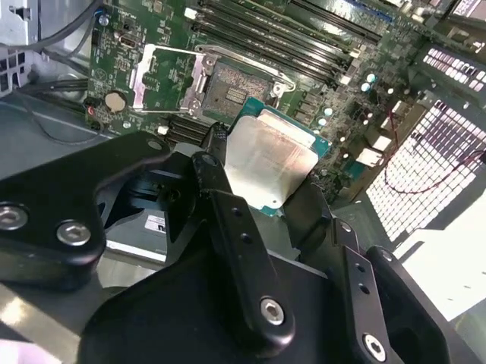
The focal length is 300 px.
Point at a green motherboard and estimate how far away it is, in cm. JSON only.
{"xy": [178, 64], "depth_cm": 28.8}
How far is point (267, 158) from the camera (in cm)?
14.1
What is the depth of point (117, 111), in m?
0.31
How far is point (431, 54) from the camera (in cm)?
25.7
